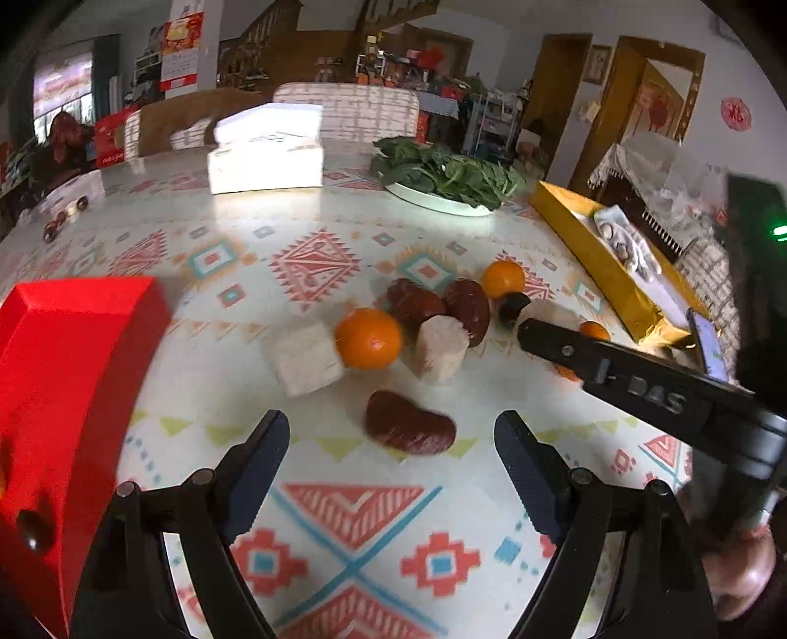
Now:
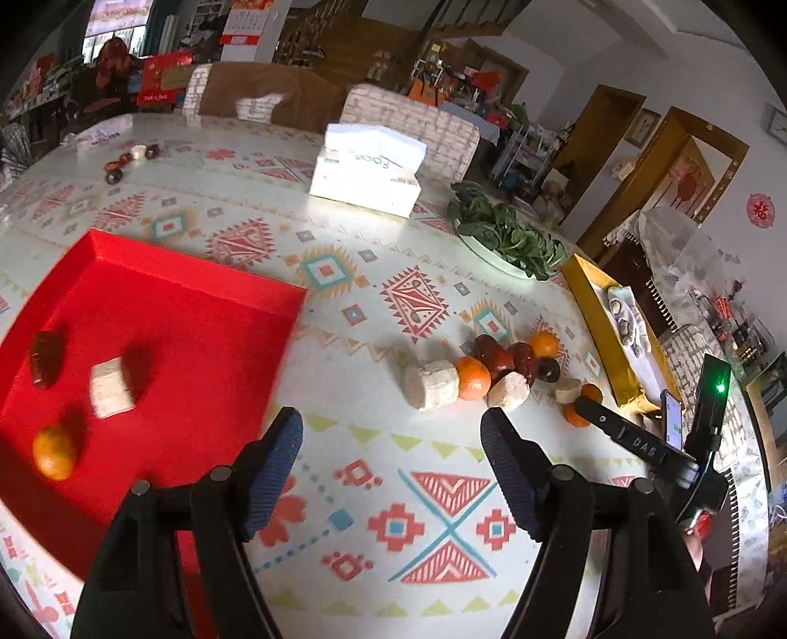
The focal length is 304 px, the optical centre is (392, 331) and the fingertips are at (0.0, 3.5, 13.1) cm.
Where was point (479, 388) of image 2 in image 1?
[380, 348]
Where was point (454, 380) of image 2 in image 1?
[327, 343]
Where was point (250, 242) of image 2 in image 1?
[146, 253]
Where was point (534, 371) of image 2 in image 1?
[491, 314]
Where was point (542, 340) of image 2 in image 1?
[500, 273]
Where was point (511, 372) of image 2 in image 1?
[435, 316]
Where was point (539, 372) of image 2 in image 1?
[500, 314]
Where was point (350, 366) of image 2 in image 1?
[216, 353]
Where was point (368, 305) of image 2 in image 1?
[251, 282]
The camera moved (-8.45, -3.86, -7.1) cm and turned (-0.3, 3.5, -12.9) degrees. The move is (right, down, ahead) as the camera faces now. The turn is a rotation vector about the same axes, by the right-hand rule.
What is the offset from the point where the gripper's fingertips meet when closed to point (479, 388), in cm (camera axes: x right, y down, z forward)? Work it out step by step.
Match in image 1: (380, 348)
Lens distortion: small
Corrected for the turn = (380, 348) rotated by (0.3, -3.5, 12.9) degrees = (358, 341)
Parallax in x = 358 − 479 = -121 px
Pixels from centre = 358 − 392 = -34 px
Depth = (focal length × move right − pixels from centre × move ahead) ÷ parallax = (304 × (-8.45) − (-34) × (-7.1)) ÷ (-121) = (-2568.8 − 241.4) ÷ (-121) = -2810.2 ÷ (-121) = 23.2 cm
Right of the camera ≈ 6.9 cm
Down from the camera ≈ 4.5 cm
From the fingertips = (right, down, depth) − fingertips = (6.9, 4.5, 23.2) − (0.0, 3.5, 13.1) = (6.9, 1.0, 10.1) cm
Between the fingers? no
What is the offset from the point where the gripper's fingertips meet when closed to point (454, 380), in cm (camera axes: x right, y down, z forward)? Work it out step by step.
Match in image 1: (327, 343)
Lens distortion: small
Corrected for the turn = (327, 343) rotated by (0.3, -3.5, 12.9) degrees = (307, 324)
Parallax in x = 307 − 454 = -147 px
Pixels from centre = 307 − 392 = -85 px
Depth = (focal length × move right − pixels from centre × move ahead) ÷ parallax = (304 × (-8.45) − (-85) × (-7.1)) ÷ (-147) = (-2568.8 − 603.5) ÷ (-147) = -3172.3 ÷ (-147) = 21.6 cm
Right of the camera ≈ 4.5 cm
Down from the camera ≈ 3.6 cm
From the fingertips = (right, down, depth) − fingertips = (4.5, 3.6, 21.6) − (0.0, 3.5, 13.1) = (4.5, 0.1, 8.5) cm
Between the fingers? no
